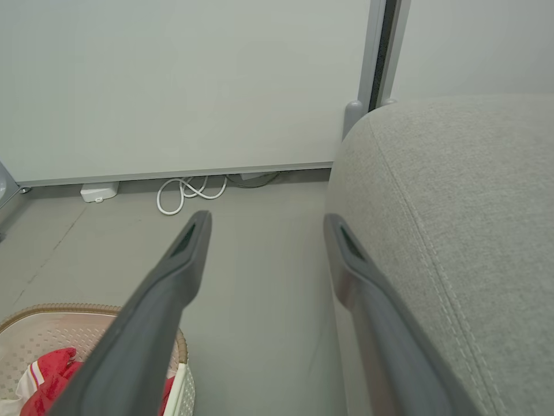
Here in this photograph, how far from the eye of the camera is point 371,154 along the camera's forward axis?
31.8cm

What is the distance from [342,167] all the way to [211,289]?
14.04 inches

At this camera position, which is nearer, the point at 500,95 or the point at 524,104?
the point at 524,104

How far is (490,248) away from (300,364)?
0.366 m

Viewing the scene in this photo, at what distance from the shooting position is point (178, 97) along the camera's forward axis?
607 mm

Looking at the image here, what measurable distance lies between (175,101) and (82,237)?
0.410 meters

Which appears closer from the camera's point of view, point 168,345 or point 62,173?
point 168,345

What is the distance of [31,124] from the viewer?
634 millimetres

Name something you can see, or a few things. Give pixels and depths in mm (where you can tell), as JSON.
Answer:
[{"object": "loose white cable", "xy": [187, 194]}, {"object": "small white box", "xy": [99, 191], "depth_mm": 772}, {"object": "plain pale partition", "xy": [162, 87], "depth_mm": 592}]

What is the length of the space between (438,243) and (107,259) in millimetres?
663

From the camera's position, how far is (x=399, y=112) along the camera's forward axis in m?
0.349

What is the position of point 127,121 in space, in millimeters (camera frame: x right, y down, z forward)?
(-350, -202, 641)

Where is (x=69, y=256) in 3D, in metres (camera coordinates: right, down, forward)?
(-0.486, 0.113, 0.635)

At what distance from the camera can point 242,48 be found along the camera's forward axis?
0.549 m

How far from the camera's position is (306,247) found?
62.9 cm

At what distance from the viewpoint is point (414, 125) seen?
1.031 ft

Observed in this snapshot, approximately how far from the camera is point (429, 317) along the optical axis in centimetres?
17.8

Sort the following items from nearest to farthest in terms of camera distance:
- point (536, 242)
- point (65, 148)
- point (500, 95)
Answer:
point (536, 242) → point (500, 95) → point (65, 148)
